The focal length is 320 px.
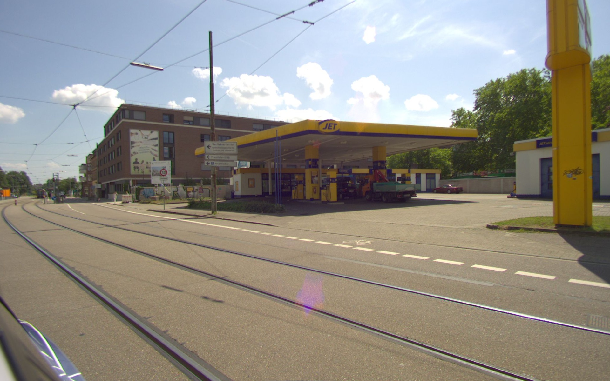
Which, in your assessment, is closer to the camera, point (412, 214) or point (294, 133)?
point (412, 214)

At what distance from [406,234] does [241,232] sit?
5745 millimetres

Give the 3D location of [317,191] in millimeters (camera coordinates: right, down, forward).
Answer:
(1415, 178, 26396)

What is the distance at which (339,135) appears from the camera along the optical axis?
20.5 metres

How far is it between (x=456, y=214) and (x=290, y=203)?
558 inches

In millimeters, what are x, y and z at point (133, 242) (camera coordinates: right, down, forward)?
(-5125, 1576, 9758)

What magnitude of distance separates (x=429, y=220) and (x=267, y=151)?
18984mm

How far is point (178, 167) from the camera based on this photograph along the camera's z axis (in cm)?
6378

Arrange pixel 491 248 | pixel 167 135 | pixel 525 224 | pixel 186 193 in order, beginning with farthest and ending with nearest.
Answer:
pixel 167 135, pixel 186 193, pixel 525 224, pixel 491 248

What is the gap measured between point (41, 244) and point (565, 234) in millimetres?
15014

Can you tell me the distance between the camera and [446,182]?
48.3 meters

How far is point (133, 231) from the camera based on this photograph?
12566 mm

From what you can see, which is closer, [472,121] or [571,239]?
[571,239]

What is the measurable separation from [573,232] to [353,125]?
13828 millimetres

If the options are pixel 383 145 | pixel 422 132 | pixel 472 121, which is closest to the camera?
pixel 422 132

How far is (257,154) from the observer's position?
32161 mm

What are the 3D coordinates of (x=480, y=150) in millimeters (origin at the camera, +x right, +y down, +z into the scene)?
(33121, -7011, 58159)

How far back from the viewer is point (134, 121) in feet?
195

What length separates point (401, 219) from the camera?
1418 centimetres

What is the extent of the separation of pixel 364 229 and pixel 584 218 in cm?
624

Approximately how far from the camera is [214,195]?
42.3 m

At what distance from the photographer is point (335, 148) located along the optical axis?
28820mm

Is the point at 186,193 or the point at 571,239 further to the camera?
the point at 186,193
